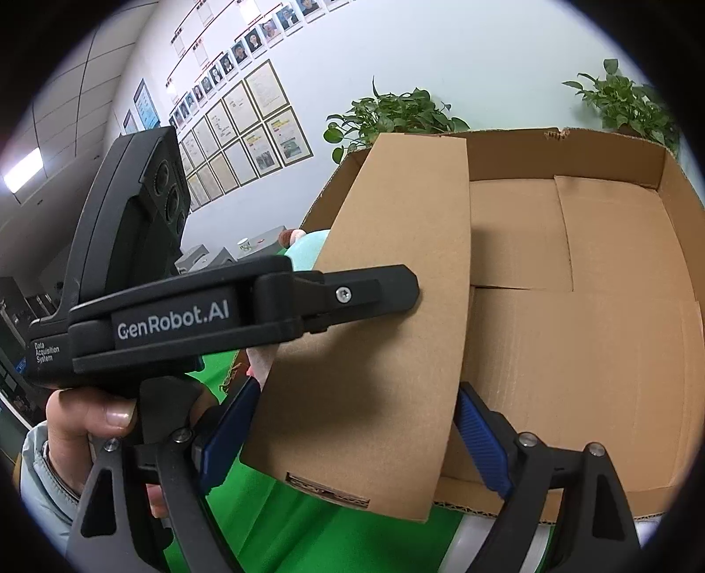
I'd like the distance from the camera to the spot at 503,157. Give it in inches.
10.8 inches
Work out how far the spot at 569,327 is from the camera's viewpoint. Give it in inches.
7.0 inches
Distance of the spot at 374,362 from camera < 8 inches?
yep
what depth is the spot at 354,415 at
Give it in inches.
4.1 inches
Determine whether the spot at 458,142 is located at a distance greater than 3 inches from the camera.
yep
